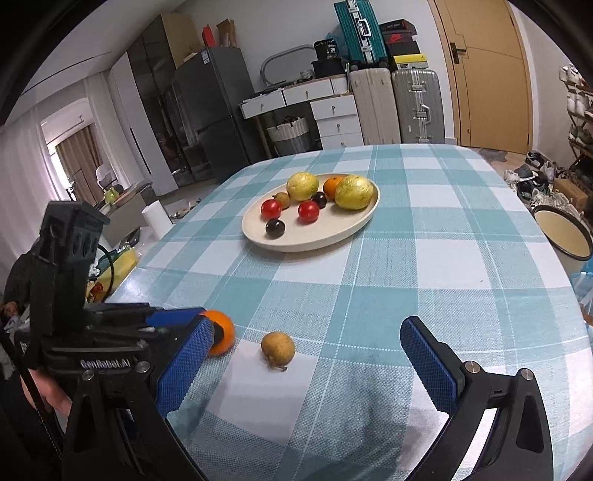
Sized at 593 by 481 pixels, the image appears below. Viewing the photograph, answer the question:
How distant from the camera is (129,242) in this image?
2.520 feet

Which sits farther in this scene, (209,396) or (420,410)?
(209,396)

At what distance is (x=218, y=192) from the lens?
0.602m

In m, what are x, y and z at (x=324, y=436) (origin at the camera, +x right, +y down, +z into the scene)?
(0.012, 0.124, 0.120)

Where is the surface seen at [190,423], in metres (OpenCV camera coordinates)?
(-0.102, 0.147, 0.140)

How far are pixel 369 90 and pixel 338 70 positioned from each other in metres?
0.309

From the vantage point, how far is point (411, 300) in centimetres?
18.8

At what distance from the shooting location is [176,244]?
419 mm

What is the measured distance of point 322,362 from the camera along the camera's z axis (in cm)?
16.8

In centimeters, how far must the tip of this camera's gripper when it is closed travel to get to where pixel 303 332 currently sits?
7.4

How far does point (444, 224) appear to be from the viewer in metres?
0.254

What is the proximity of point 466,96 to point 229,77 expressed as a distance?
7.492 ft

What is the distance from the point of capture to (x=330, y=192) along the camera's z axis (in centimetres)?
34.2

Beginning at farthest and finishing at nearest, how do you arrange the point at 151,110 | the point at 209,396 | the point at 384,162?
the point at 151,110
the point at 384,162
the point at 209,396

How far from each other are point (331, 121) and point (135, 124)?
2.788m

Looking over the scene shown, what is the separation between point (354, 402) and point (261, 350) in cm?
9.6

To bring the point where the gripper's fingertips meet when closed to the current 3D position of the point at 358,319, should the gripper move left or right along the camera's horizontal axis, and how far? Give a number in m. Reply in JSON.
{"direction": "right", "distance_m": 0.044}

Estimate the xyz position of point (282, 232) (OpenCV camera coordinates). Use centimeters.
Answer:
(-3.4, -3.3, 31.6)

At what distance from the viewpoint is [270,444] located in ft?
0.397

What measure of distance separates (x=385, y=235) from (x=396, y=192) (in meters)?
0.121

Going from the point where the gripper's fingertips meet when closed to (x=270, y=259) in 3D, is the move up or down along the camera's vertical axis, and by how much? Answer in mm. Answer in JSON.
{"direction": "up", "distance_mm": 32}

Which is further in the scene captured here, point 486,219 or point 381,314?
point 486,219

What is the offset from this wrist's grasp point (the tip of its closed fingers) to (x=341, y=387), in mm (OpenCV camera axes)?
(25, 61, 18)

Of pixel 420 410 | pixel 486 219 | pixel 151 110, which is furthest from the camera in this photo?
pixel 151 110

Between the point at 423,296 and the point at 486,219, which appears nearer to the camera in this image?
the point at 423,296

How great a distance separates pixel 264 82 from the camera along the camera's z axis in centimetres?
184.7

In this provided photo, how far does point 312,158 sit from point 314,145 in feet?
5.039
